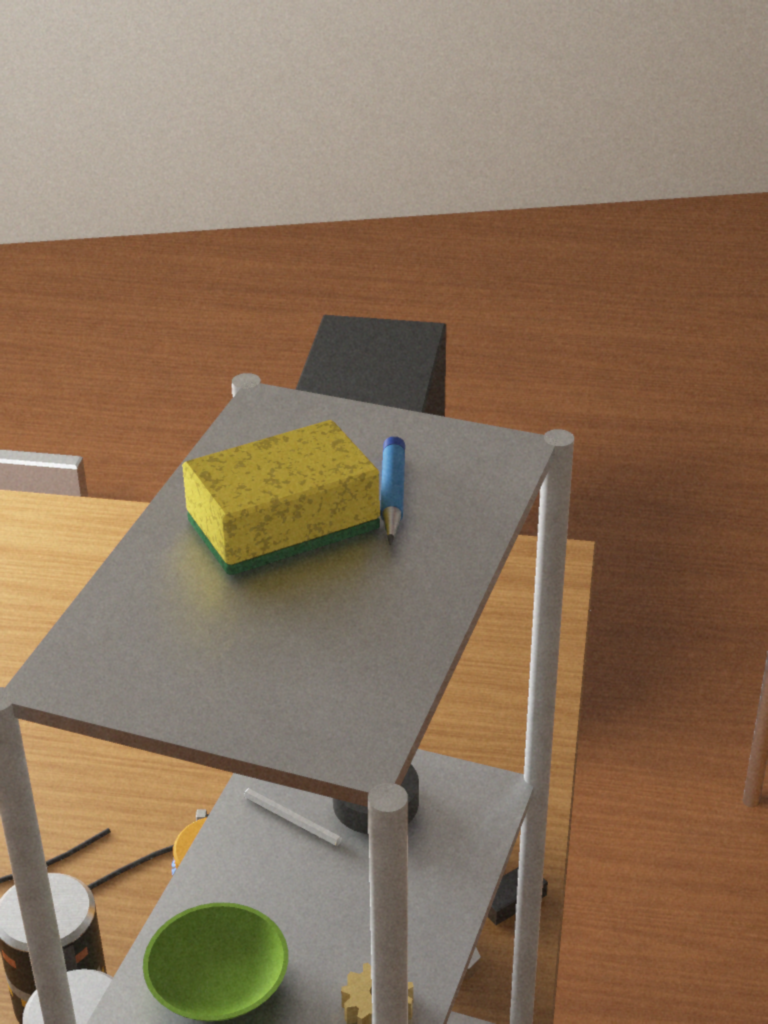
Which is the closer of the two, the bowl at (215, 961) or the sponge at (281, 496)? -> The sponge
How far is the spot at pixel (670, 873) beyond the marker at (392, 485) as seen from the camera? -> 172.8 cm
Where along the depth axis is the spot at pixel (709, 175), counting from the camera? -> 452.2 cm
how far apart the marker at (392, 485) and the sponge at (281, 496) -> 7.5 cm
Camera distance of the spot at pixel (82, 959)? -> 122.1 cm
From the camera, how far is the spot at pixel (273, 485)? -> 83.4 cm
